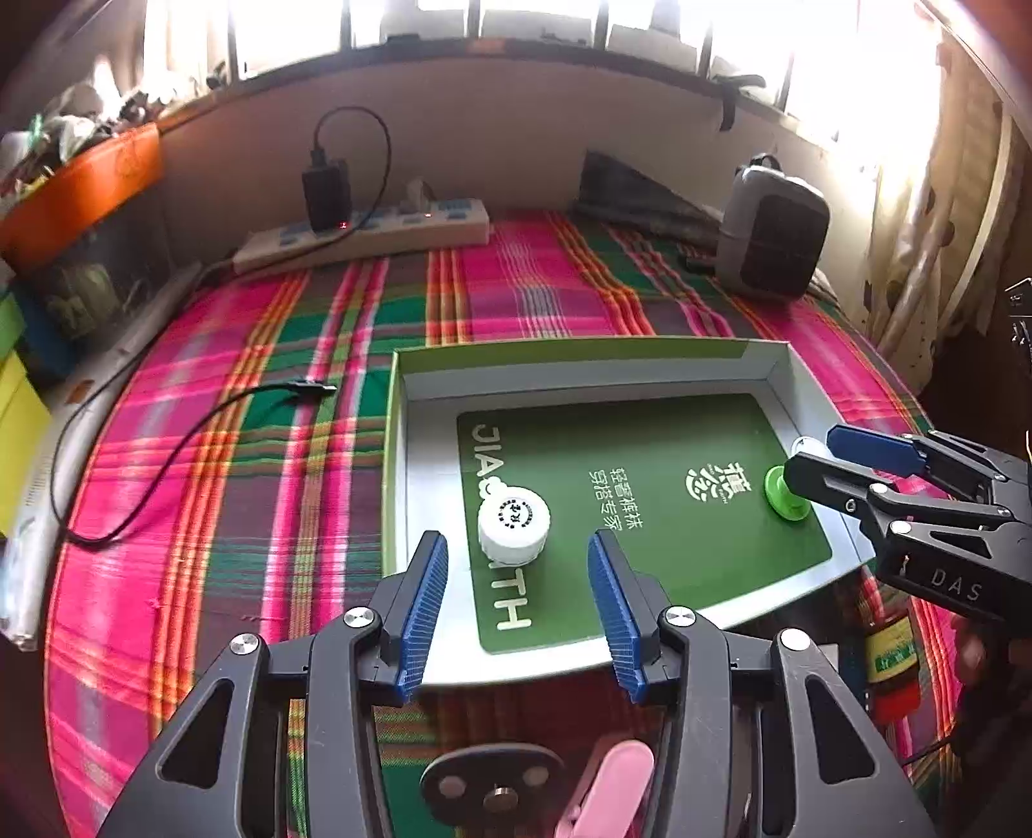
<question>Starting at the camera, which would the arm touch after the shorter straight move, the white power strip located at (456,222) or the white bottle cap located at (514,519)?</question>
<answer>The white bottle cap.</answer>
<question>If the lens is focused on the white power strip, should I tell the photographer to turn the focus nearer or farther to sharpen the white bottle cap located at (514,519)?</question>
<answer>Nearer.</answer>
